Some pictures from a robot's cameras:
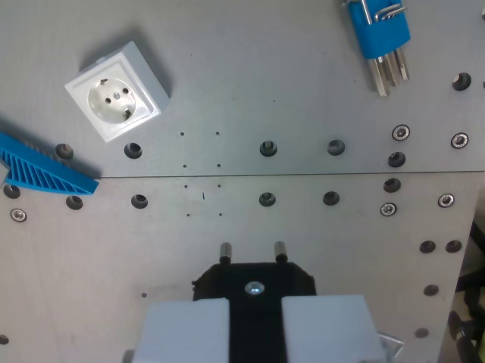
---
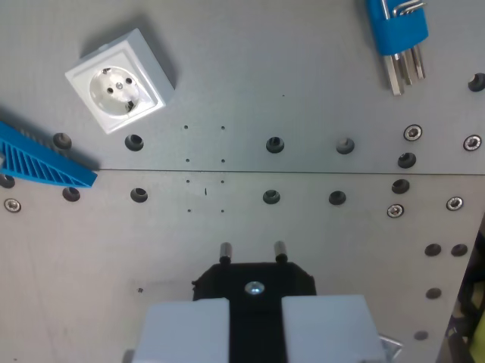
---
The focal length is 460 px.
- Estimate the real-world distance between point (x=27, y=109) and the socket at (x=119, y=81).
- about 111 mm
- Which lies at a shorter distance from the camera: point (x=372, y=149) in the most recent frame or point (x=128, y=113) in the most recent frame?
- point (x=128, y=113) in the most recent frame
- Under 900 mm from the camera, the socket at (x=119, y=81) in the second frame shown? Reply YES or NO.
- YES
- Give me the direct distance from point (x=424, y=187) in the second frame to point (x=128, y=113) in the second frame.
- about 308 mm
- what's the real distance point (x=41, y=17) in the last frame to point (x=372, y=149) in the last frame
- about 326 mm
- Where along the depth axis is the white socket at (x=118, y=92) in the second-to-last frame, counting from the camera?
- about 410 mm
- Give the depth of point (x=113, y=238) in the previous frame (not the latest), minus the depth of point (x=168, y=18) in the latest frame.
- 126 mm
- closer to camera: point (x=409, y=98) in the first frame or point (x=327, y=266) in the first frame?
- point (x=409, y=98) in the first frame
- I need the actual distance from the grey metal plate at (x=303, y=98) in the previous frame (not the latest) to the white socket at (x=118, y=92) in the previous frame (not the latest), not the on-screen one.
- about 174 mm
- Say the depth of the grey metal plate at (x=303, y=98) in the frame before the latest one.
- about 450 mm
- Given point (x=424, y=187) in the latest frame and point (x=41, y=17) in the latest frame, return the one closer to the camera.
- point (x=41, y=17) in the latest frame
